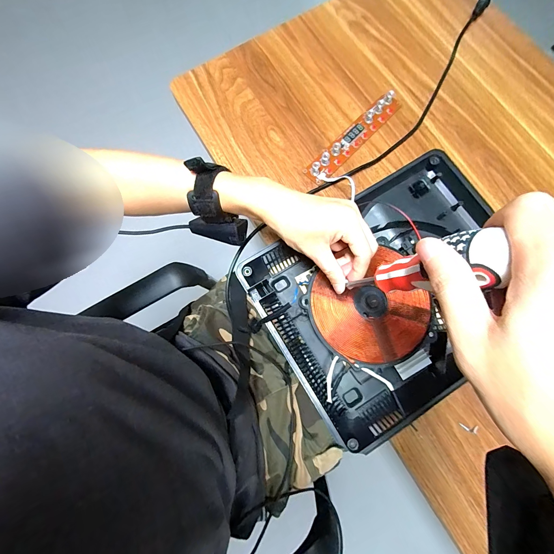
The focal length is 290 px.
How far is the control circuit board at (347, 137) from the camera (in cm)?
47.1
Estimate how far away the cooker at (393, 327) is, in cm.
38.8
